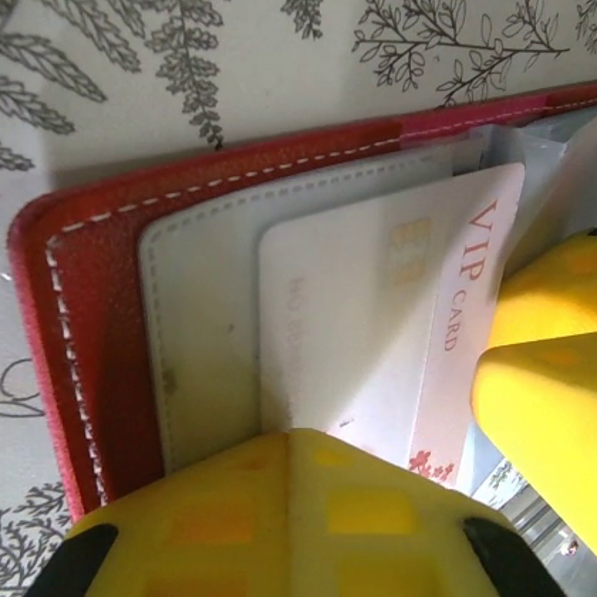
Depth-wise, along the approach, the white credit card seen at (374, 300) lies in front of the fingers by 10 mm.
Using the gripper's own axes, the move from the fingertips to the card holder seen at (91, 284) is 23 mm left, 42 mm up and 16 mm back.
To center on the white credit card seen at (374, 300), the arm must translate right.
